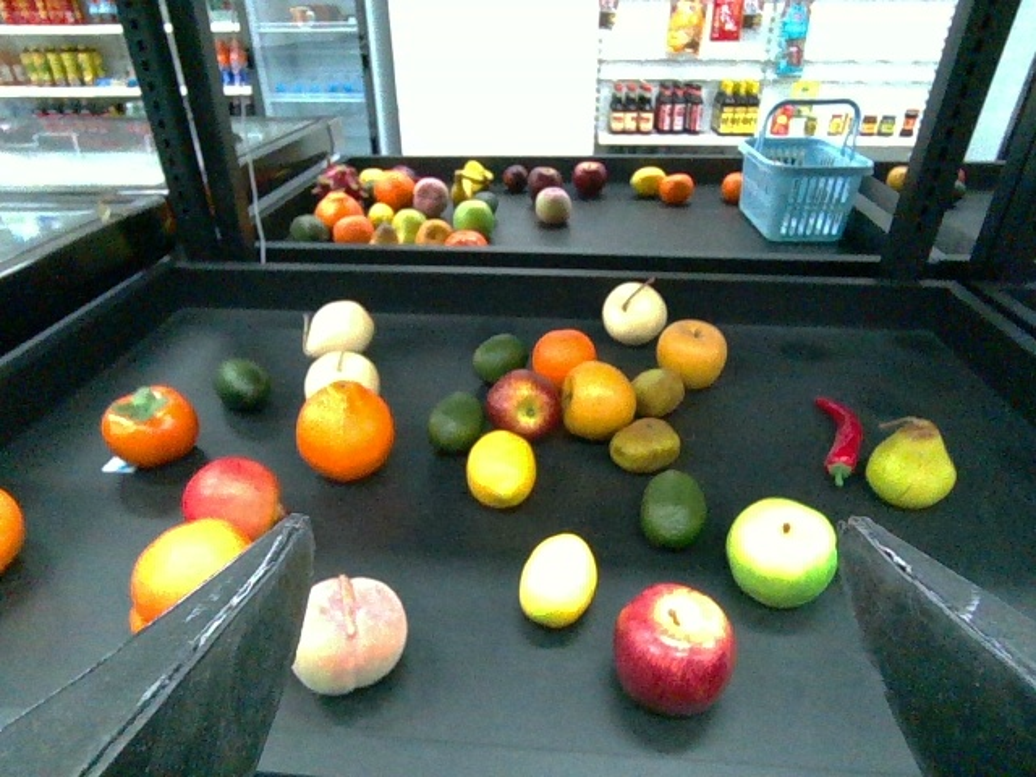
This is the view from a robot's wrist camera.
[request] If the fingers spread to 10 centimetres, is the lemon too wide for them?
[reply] nope
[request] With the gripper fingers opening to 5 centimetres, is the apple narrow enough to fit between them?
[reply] nope
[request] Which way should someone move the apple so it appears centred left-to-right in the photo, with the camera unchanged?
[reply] left
